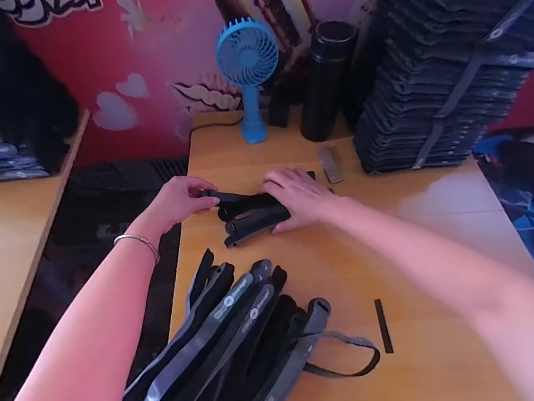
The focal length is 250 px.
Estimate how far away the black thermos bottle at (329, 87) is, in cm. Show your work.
Endpoints: (339, 21), (307, 139)
Actual size: about 22.6 cm
Apparent size = sqrt((339 - 307)^2 + (139 - 21)^2) = 122 px
Distance from the camera = focal length * actual size / apparent size = 250 * 22.6 / 122 = 46.3 cm
